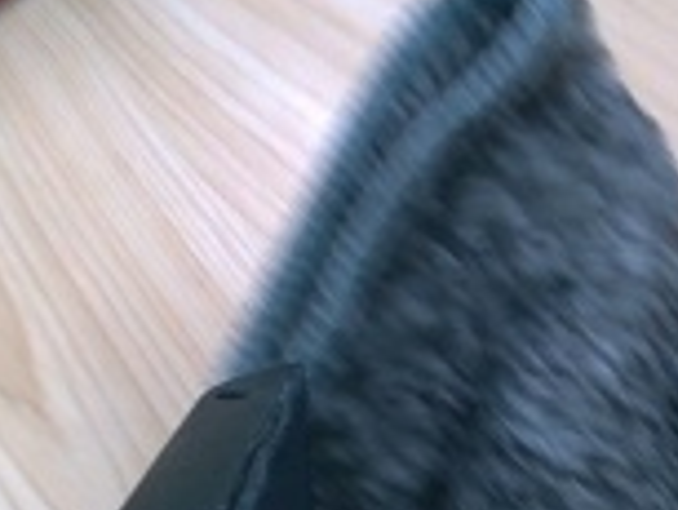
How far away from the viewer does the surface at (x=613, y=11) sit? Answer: Roughly 24 cm from the viewpoint.
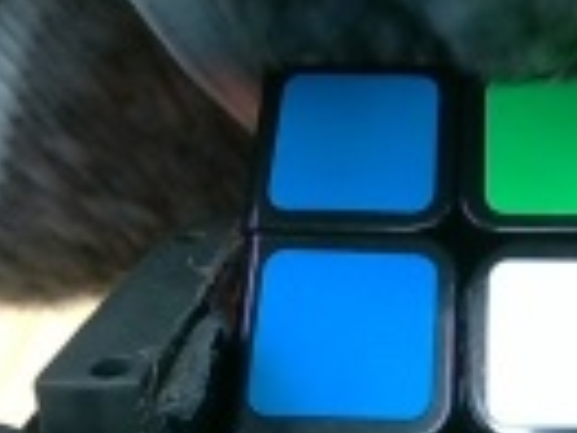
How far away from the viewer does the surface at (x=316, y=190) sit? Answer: Roughly 9 cm from the viewpoint.
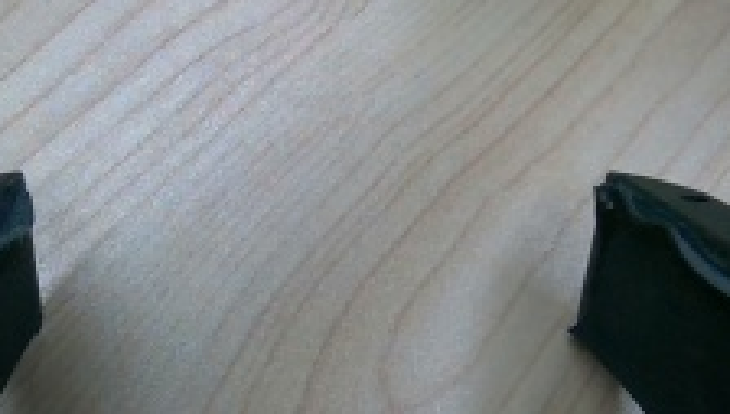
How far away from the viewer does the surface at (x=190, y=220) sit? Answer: Roughly 11 cm from the viewpoint.
